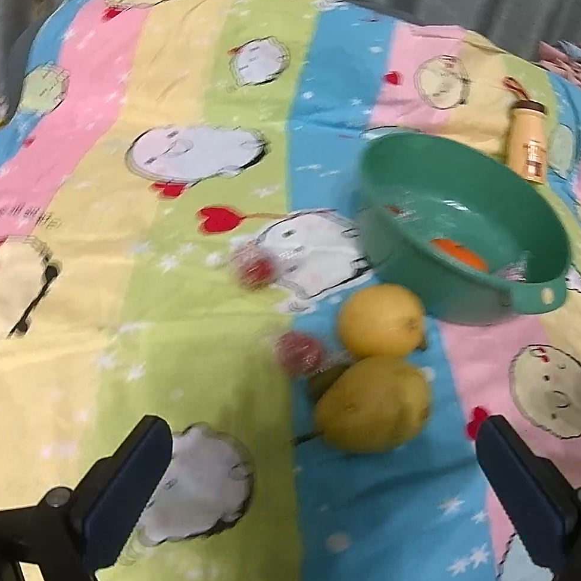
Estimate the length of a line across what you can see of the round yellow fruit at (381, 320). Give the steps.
Physical span ≈ 5.7 cm
Opposite edges: (335, 322), (424, 320)
Span in the image = √((424 - 335)² + (322 - 320)²) = 89 px
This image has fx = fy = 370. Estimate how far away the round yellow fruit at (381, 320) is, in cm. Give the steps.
Distance from the camera = focal length × physical span / span in the image = 370 × 5.7 / 89 = 23.7 cm
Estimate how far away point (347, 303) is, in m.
0.235
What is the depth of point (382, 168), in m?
0.330
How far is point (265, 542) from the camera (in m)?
0.161
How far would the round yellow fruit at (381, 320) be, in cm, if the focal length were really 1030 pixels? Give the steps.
Distance from the camera = focal length × physical span / span in the image = 1030 × 5.7 / 89 = 66.0 cm
